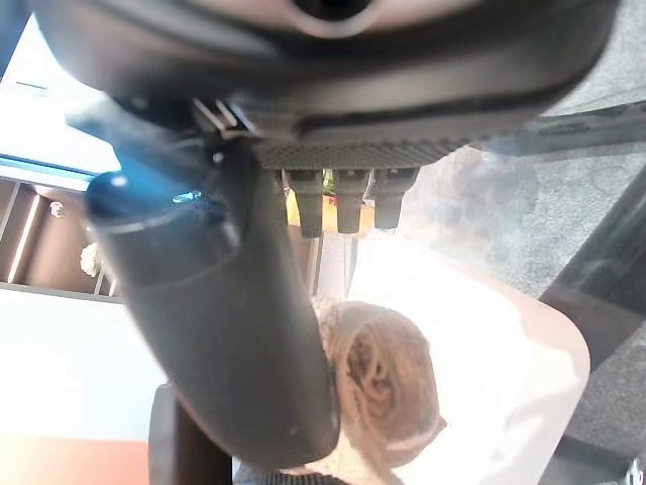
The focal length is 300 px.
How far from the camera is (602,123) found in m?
0.51

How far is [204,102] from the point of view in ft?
0.16

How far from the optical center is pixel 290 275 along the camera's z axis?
79 millimetres

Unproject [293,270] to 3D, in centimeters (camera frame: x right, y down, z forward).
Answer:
(-0.8, 0.5, 8.0)

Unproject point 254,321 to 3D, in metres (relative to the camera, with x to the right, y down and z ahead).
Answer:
(-0.017, 0.017, 0.076)

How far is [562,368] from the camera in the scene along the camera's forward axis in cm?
21.1

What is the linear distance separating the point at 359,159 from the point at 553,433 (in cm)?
26.3

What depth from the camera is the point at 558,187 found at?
2.044 ft

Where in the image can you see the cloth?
(379, 378)

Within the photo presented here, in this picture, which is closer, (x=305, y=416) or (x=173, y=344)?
(x=173, y=344)

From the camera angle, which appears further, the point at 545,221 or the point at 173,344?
the point at 545,221

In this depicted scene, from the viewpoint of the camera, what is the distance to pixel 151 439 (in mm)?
149

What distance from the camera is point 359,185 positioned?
0.405ft

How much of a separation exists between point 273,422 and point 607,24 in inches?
4.74

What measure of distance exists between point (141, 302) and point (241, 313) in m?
0.02

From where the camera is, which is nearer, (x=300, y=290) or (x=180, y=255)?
(x=180, y=255)

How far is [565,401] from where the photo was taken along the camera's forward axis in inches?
8.48

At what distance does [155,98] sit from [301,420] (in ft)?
0.33
